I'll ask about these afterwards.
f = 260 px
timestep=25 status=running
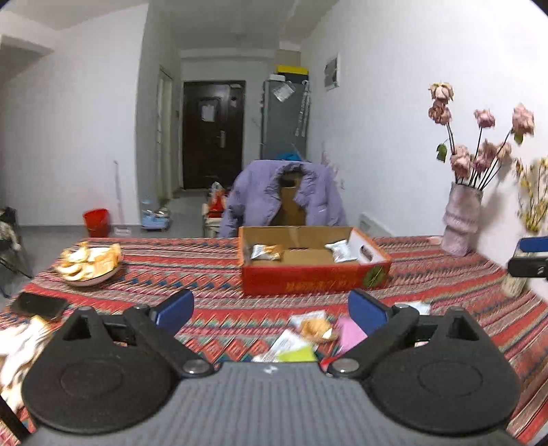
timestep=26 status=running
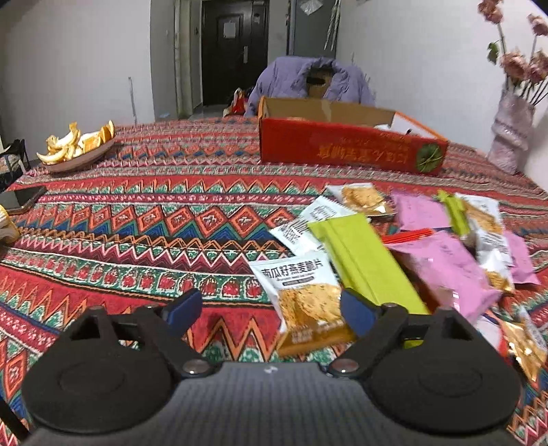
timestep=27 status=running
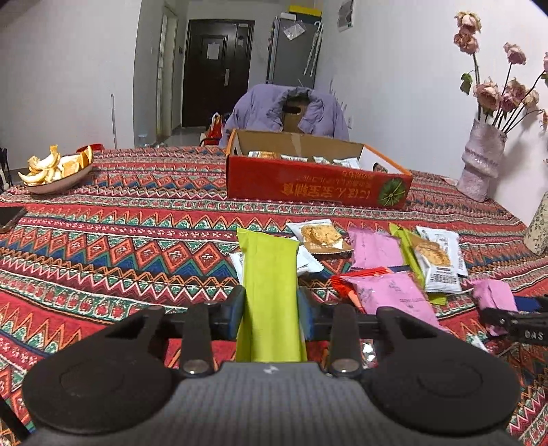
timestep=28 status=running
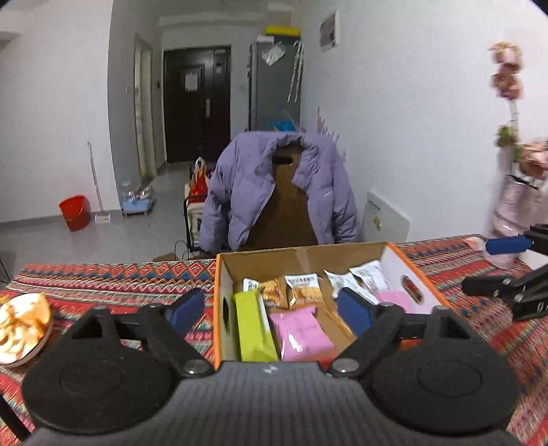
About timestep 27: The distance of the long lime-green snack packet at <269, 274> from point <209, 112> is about 192 inches.
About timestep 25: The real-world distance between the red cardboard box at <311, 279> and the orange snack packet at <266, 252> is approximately 7 inches.
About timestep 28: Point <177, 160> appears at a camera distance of 172 inches.
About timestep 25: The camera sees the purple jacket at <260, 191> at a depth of 53 inches.
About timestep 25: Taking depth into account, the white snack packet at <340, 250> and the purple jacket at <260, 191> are 30 inches apart.
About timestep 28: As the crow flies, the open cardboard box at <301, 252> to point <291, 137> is 28 inches.
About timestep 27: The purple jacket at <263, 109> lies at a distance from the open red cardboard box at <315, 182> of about 36 inches.
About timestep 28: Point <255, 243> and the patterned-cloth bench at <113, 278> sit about 31 inches from each other.
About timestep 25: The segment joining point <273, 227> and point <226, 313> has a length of 12 inches.
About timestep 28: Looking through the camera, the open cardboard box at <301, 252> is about 18 inches away.
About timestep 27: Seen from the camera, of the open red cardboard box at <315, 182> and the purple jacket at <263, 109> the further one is the purple jacket.
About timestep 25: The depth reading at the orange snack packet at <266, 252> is 26 inches.
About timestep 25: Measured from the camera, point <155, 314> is 4 inches away.
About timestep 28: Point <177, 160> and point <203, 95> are 50 inches apart.
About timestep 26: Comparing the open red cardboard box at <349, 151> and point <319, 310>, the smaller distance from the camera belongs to point <319, 310>.
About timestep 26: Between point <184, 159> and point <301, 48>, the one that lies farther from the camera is point <301, 48>.
